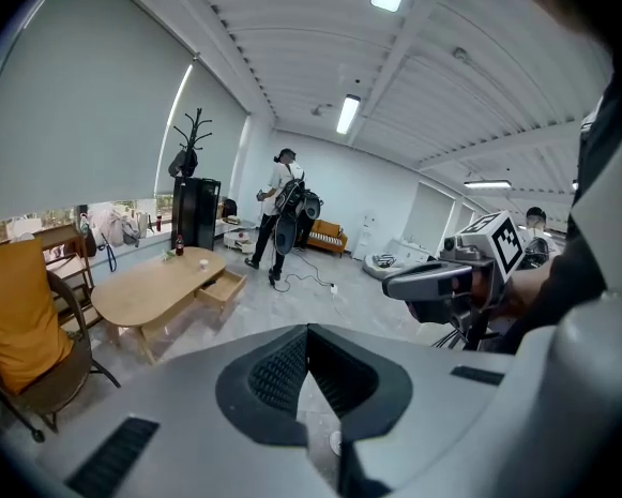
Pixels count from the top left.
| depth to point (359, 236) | 163.4 inches. |
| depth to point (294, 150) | 145.4 inches. |
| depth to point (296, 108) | 107.1 inches. |
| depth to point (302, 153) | 146.3 inches. |
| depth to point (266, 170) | 149.0 inches. |
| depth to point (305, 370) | 3.7 inches. |
